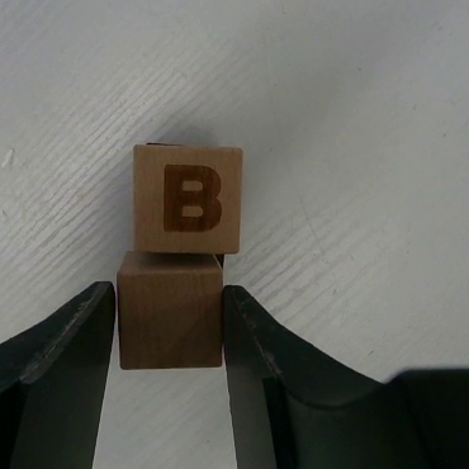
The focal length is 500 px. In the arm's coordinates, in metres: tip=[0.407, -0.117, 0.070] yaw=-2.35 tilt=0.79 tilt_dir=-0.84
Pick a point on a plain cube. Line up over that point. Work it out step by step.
Plain cube: at (170, 328)
Where the gripper would land: (168, 294)
Offset right in the image ≈ 0.001 m
Offset up in the image ≈ -0.008 m
Image right, in the arm's axes = (cos(yaw), sin(yaw)) = (cos(-2.35), sin(-2.35)) = (-0.703, -0.711)
Image up, in the arm's axes = (-sin(yaw), cos(yaw)) = (0.711, -0.703)
Move = offset right × image right + offset up × image up = 0.001 × (-0.703, -0.711) + (-0.008) × (0.711, -0.703) = (-0.006, 0.005) m
Goal = tip + move = (0.407, -0.117) + (-0.006, 0.005) = (0.401, -0.112) m
Length of the move = √((-0.006)² + 0.005²) = 0.008 m
Already lined up (within 0.02 m)? 0.008 < 0.02, so yes
